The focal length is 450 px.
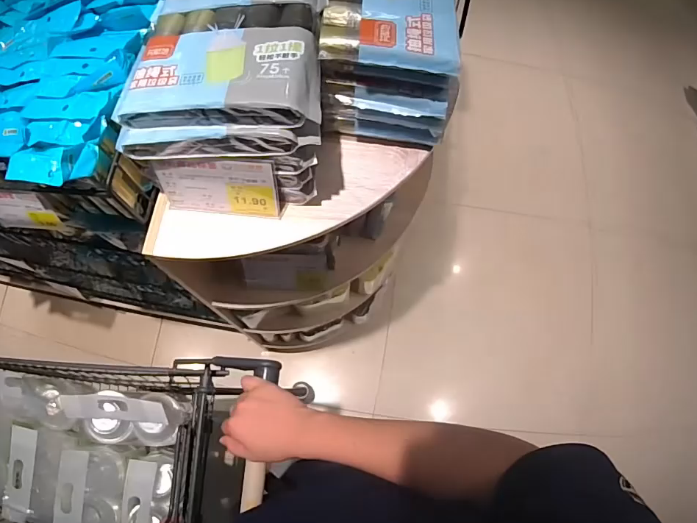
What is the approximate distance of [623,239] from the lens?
1.57m

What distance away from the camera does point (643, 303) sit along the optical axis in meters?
1.50

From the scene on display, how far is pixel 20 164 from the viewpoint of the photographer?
0.40 m

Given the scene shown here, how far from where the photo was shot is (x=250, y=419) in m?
0.48

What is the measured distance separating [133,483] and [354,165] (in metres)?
0.70

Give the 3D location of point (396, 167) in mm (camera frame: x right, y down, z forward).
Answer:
(64, -120, 579)

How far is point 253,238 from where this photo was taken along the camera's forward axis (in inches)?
21.63

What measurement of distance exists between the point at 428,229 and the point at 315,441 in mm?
1215

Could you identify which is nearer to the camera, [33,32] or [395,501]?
[395,501]

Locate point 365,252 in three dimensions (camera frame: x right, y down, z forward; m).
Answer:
(0.033, -0.016, 0.858)

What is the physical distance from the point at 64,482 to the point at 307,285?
2.043 ft

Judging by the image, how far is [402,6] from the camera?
44.9cm

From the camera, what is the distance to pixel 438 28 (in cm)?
44.7

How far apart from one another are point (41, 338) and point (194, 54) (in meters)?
1.54

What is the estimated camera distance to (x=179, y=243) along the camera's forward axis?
0.54 m

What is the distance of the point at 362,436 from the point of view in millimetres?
451

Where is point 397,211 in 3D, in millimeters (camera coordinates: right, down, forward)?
(94, -95, 862)

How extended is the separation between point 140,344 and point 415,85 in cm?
132.4

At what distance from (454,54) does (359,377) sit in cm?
118.9
